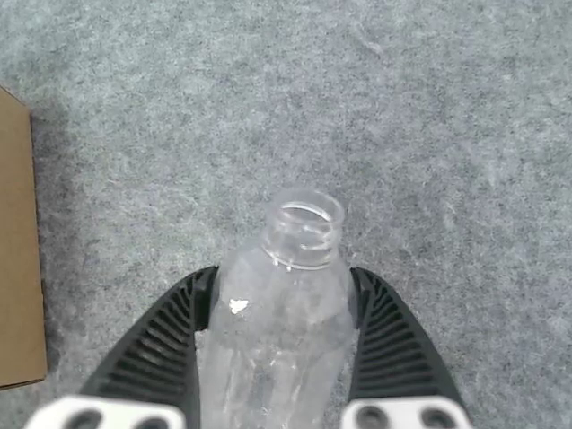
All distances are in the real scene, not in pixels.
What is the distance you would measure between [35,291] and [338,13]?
9.31 inches

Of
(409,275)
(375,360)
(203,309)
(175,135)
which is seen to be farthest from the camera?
(175,135)

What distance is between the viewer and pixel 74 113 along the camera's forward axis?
25.0cm

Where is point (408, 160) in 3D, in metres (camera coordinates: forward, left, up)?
(0.223, -0.068, 0.030)

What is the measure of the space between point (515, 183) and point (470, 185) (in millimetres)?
24

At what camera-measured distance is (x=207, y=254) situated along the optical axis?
21.6 centimetres

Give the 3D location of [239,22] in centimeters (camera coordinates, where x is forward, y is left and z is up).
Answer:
(26.1, 3.0, 12.3)

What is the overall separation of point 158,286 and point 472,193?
17.3 cm

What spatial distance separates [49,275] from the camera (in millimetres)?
220

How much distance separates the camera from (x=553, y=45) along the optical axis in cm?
23.7

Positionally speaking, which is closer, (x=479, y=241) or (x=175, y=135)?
(x=479, y=241)

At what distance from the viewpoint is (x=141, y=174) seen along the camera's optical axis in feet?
0.77

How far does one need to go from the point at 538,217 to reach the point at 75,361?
246mm

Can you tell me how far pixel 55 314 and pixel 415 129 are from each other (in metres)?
0.22

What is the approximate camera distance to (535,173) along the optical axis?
0.21m

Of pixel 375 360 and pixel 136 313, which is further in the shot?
pixel 136 313

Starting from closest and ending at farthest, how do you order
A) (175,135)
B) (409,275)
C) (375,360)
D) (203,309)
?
(375,360) → (203,309) → (409,275) → (175,135)

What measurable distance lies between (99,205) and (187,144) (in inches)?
2.35

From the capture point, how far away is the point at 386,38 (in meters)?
0.25

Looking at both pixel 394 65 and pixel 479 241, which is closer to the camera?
pixel 479 241

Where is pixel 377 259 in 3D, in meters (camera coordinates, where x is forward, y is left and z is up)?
(0.208, -0.047, -0.023)

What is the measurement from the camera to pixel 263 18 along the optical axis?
0.855ft

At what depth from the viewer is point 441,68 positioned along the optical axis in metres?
0.24
